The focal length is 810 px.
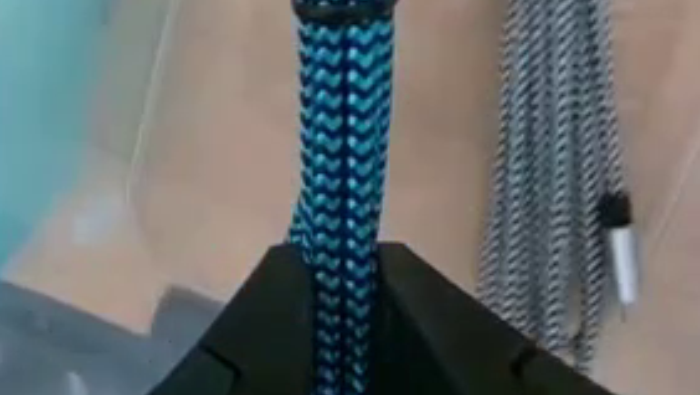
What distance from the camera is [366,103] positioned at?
3.48 inches

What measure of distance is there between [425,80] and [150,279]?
85mm

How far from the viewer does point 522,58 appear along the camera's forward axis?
0.568 ft

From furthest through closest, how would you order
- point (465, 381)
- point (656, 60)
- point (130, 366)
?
point (130, 366), point (656, 60), point (465, 381)

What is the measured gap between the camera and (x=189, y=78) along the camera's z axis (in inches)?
7.32

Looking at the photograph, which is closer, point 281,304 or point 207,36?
point 281,304

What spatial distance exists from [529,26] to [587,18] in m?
0.01

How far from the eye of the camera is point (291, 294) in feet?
0.28

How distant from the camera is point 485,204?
7.39 inches

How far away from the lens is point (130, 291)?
0.668 ft

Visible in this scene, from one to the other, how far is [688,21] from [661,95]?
0.02 metres

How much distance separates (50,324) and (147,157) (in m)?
0.05

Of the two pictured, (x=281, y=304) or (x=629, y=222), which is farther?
(x=629, y=222)

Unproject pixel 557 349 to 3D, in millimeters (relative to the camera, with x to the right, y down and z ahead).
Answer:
(46, 34, 191)

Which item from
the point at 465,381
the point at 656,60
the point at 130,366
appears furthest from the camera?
the point at 130,366

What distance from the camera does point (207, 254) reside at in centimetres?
19.9

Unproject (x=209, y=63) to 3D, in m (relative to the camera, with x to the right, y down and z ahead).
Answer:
(-0.033, -0.031, 0.184)

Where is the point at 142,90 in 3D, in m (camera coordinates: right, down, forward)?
(-0.050, -0.026, 0.188)

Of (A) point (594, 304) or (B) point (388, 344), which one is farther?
(A) point (594, 304)

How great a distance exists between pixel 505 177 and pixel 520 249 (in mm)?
17

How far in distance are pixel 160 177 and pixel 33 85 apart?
3.8cm

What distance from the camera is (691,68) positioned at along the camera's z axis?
0.18 metres

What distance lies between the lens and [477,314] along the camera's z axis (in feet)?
0.28
